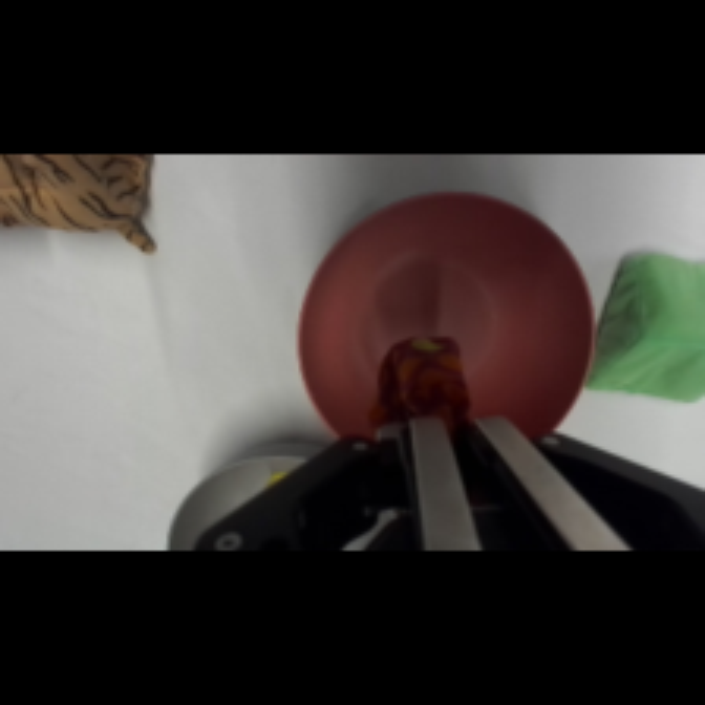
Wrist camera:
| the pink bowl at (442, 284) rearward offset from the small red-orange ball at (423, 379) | 13.2 cm |
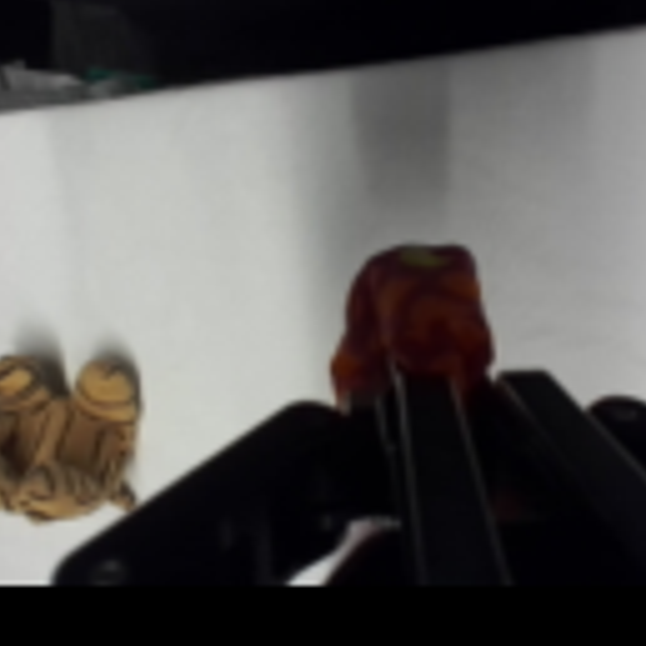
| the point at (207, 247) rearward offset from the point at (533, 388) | 21.3 cm |
